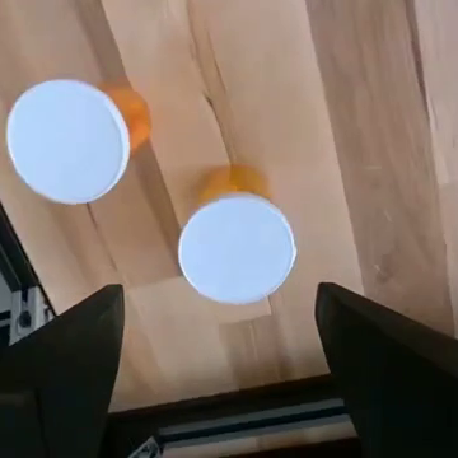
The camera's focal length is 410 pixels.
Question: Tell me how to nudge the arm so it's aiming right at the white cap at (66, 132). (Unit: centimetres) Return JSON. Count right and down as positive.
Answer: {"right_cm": -5.5, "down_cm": -3.5}

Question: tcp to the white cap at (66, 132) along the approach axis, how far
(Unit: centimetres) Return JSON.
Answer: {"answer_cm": 6.1}

